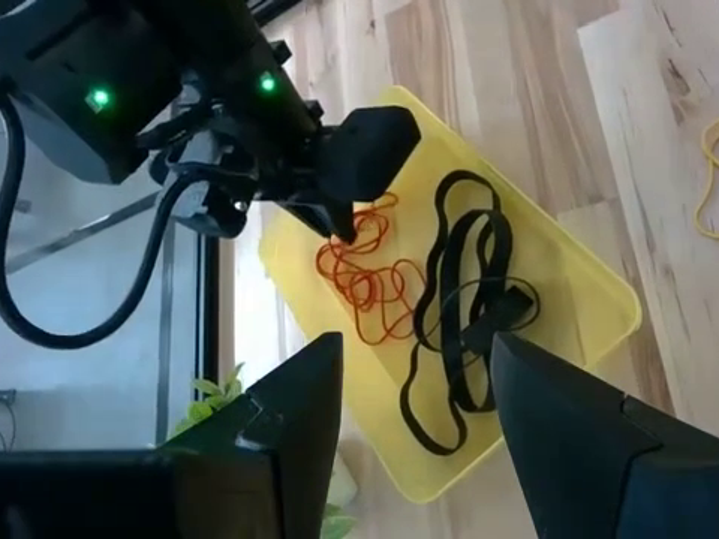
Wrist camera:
Question: Given 0.59 m, is the surface at 259,113 nearer the camera than that? Format: JSON
Answer: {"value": true}

Question: Need depth of the surface at 77,111 from the camera. (in m) Format: JSON
Answer: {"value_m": 0.20}

Question: The surface at 322,406 is how far from the camera (m)? Format: JSON
Answer: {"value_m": 0.08}

